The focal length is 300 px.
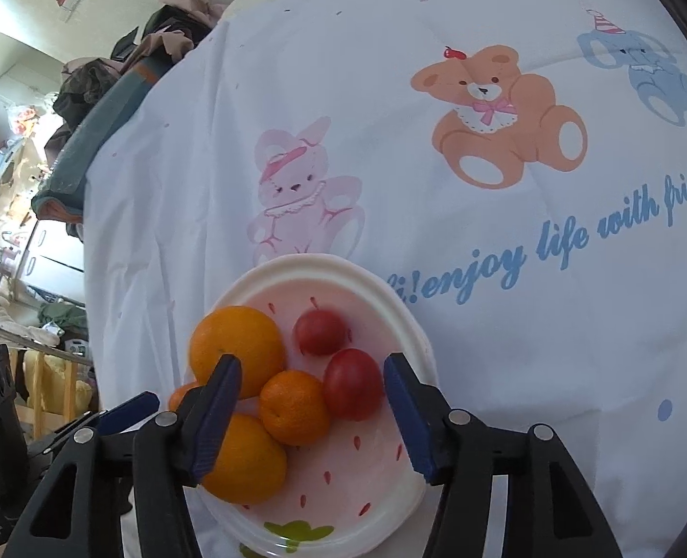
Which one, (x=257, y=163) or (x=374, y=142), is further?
(x=257, y=163)

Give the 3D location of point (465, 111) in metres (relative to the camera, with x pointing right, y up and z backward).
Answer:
(0.084, 0.111, -0.168)

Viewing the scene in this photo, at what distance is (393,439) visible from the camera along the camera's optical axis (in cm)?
14.1

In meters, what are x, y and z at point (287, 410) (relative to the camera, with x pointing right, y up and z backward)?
(-0.029, -0.071, -0.150)

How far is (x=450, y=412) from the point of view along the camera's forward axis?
8.2 centimetres

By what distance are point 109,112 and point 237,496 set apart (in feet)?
2.203

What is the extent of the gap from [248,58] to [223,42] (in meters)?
0.147

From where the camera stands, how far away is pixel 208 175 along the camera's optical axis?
0.300 metres

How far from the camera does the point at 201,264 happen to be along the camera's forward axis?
0.263 metres

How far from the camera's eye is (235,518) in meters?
0.147

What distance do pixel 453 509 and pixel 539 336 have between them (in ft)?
0.326

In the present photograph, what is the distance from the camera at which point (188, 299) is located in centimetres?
25.9

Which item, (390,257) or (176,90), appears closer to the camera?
(390,257)

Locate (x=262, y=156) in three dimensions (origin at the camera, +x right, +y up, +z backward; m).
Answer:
(-0.077, 0.121, -0.271)

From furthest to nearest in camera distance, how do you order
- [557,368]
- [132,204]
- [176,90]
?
[176,90] → [132,204] → [557,368]

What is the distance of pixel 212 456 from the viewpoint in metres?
0.074

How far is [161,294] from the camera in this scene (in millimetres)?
280

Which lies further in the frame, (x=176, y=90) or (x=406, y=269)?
(x=176, y=90)

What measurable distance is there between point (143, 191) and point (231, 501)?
0.414 m

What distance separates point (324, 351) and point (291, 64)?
33.1cm

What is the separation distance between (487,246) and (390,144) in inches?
3.97

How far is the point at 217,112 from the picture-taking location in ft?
1.079

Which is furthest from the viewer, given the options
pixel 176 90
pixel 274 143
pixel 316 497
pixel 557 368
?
pixel 176 90
